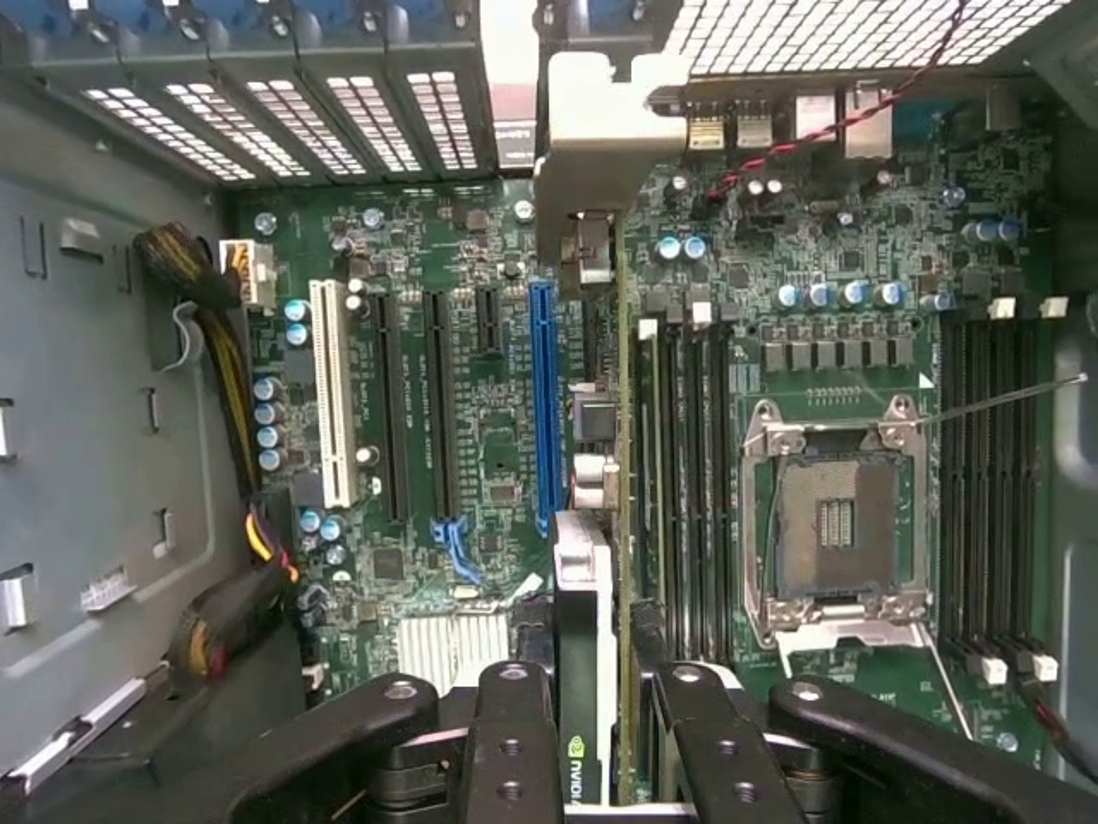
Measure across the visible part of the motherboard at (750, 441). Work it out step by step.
Actual span ≈ 31.3 cm
Edges: (261, 461), (1046, 430)
Span in the image = √((1046 - 261)² + (461 - 430)²) = 786 px
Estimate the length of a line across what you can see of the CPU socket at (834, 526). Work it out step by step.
Actual span ≈ 8.1 cm
Edges: (831, 422), (838, 621)
Span in the image = √((838 - 831)² + (621 - 422)²) = 199 px
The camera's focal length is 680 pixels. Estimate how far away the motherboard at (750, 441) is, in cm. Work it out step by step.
Depth = focal length · actual span / span in the image = 680 · 31.3 / 786 = 27.1 cm
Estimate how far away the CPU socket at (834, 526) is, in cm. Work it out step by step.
Depth = focal length · actual span / span in the image = 680 · 8.1 / 199 = 27.7 cm
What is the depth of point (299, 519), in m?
0.266
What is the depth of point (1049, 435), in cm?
27.2
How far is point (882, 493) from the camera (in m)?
0.270
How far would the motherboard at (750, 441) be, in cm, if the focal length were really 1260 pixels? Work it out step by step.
Depth = focal length · actual span / span in the image = 1260 · 31.3 / 786 = 50.2 cm
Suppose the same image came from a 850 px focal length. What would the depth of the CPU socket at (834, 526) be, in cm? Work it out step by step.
Depth = focal length · actual span / span in the image = 850 · 8.1 / 199 = 34.6 cm
